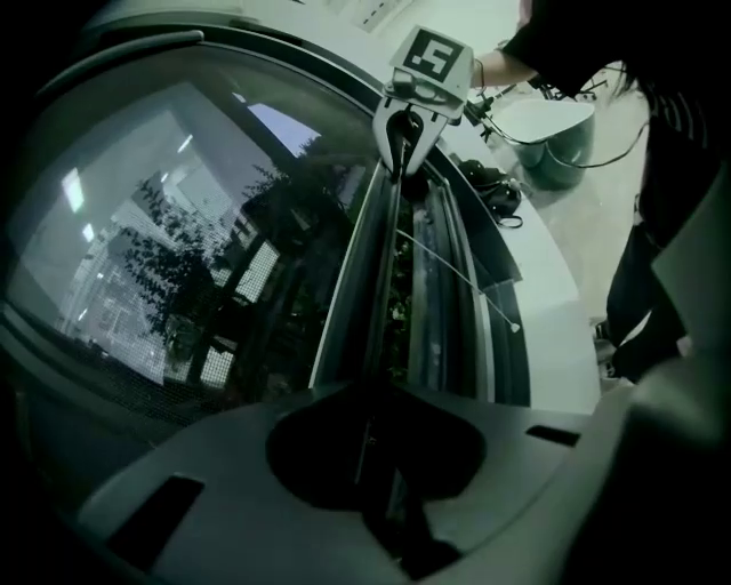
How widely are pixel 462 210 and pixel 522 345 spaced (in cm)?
60.9

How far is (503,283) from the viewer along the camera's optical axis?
70.0 cm

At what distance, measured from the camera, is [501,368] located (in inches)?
23.29

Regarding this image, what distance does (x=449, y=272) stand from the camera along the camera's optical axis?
0.821 feet

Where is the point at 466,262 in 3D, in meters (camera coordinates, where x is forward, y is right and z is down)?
(0.246, 0.153, -0.049)

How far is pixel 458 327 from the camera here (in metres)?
0.211

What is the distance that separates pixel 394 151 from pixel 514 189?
96.1 cm

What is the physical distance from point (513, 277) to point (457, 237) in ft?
2.149

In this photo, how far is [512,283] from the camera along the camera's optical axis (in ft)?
2.202

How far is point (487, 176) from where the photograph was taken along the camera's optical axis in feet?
2.353

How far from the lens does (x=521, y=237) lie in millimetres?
709

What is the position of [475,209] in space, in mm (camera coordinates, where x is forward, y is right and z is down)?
(480, 351, -276)

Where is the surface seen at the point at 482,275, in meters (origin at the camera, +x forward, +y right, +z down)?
(0.687, 0.509, -0.079)

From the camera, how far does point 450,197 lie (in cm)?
33.5

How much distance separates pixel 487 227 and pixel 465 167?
504mm

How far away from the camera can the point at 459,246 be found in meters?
0.267
